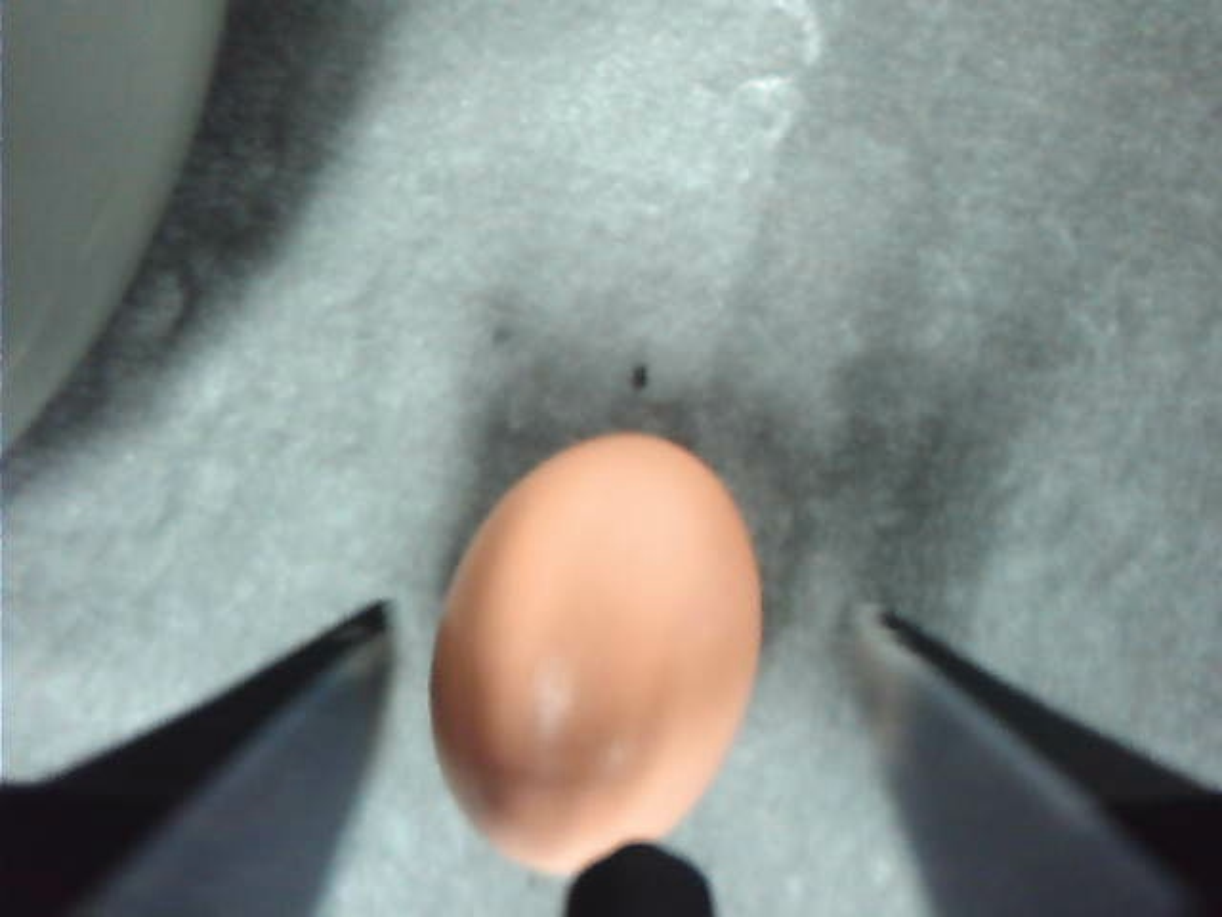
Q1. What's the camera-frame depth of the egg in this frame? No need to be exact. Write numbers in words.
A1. eleven centimetres

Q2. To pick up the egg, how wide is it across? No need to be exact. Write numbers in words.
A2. four centimetres

